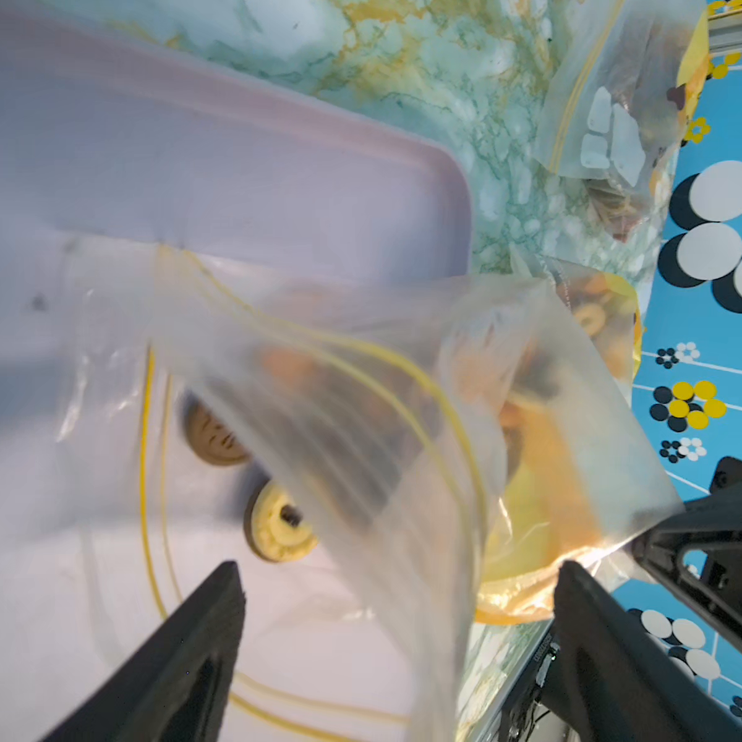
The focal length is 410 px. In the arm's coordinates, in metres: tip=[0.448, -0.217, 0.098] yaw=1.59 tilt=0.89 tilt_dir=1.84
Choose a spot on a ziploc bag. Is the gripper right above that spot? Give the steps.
Ziploc bag: at (625, 86)
Where the gripper would land: (220, 464)
Offset right in the image ≈ 0.310 m
Offset up in the image ≈ 0.162 m
Image right, in the arm's axes = (cos(yaw), sin(yaw)) = (cos(1.59), sin(1.59)) = (-0.019, 1.000)
Image up, in the arm's axes = (-sin(yaw), cos(yaw)) = (-1.000, -0.019)
Move = offset right × image right + offset up × image up = 0.310 × (-0.019, 1.000) + 0.162 × (-1.000, -0.019) = (-0.168, 0.307) m
Target = tip + move = (0.448, -0.217) + (-0.168, 0.307) = (0.280, 0.090) m
Distance to move = √((-0.168)² + 0.307²) = 0.350 m
Lined up (within 0.02 m)? 0.350 ≥ 0.02, so no
